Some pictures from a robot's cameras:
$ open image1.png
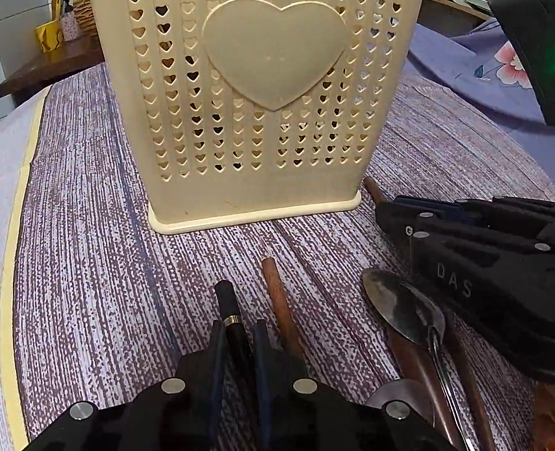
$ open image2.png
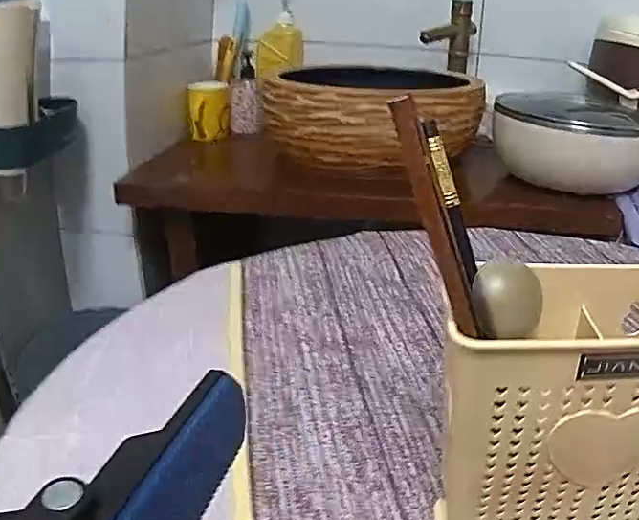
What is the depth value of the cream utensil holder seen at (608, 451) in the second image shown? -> 223 millimeters
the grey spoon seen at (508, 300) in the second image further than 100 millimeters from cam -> yes
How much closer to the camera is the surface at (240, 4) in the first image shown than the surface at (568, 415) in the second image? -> 131 millimeters
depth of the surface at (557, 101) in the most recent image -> 870 millimeters
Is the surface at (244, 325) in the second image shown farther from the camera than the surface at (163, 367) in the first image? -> yes
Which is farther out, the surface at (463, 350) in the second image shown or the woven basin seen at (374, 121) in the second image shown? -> the woven basin seen at (374, 121) in the second image shown
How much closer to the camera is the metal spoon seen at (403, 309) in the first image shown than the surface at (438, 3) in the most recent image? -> 1011 millimeters
